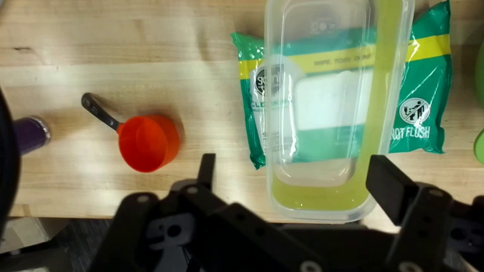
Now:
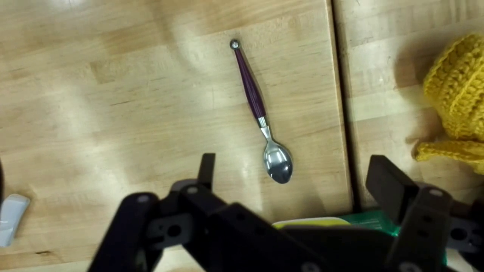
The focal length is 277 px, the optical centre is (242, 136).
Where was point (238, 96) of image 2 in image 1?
out of view
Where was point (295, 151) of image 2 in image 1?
out of view
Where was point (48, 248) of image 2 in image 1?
[32, 43]
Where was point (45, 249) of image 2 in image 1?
[27, 45]
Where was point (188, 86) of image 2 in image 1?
out of view
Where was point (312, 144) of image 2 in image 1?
out of view
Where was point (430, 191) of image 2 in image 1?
on the gripper
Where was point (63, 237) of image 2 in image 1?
[51, 31]
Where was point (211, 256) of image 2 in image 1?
on the gripper
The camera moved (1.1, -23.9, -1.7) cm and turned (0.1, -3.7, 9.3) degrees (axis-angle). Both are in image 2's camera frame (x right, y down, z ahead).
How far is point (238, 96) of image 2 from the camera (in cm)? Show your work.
In image 1: out of view, so can't triangulate
Depth by eye ≈ 31.1 cm
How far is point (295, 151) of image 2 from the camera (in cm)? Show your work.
In image 1: out of view, so can't triangulate
Depth by eye ≈ 32.4 cm
